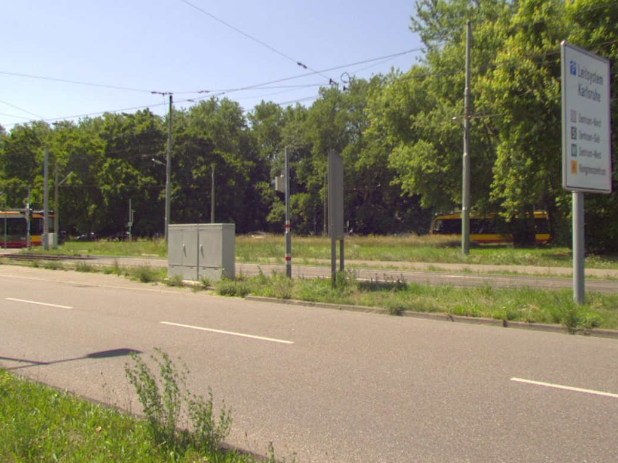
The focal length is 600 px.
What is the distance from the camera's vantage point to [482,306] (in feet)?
35.3

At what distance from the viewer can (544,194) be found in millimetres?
25520

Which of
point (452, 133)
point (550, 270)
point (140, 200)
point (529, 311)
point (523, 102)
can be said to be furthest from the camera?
point (140, 200)

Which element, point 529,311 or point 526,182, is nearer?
point 529,311

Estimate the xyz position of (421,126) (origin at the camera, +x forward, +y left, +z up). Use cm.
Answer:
(3921, -731, 673)

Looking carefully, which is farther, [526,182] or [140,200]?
[140,200]

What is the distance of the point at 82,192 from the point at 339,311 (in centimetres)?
7313

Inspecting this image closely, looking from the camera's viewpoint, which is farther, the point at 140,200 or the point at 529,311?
the point at 140,200

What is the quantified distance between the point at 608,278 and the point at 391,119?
2474 centimetres

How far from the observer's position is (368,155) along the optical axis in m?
79.5

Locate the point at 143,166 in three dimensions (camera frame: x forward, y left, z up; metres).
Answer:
(70.50, 19.91, 7.58)

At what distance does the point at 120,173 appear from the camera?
70.0 m

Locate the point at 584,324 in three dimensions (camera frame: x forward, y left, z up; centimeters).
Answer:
(922, -417, -136)

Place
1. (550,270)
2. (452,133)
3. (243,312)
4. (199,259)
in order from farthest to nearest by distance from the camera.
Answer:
(452,133)
(550,270)
(199,259)
(243,312)

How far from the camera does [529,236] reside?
1677 inches

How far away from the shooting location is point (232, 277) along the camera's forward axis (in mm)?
16813

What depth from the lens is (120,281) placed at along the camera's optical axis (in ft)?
64.1

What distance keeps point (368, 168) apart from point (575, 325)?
227ft

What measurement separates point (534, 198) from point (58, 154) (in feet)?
216

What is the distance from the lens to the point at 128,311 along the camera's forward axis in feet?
38.3

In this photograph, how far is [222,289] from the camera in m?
14.5

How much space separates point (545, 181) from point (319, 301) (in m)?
17.2

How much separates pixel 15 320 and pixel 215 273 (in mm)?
6956
